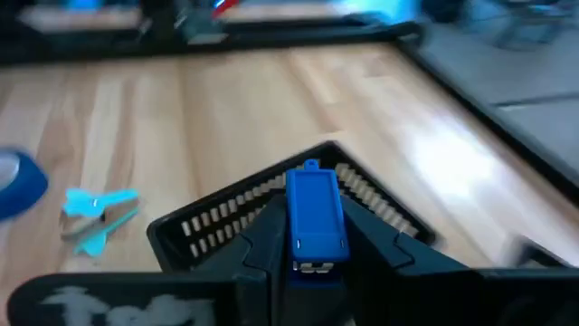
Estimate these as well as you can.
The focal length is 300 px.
(1) What's the spacing between the jaw tips and the small blue stapler at (315, 220)?
Solution: 2.0 cm.
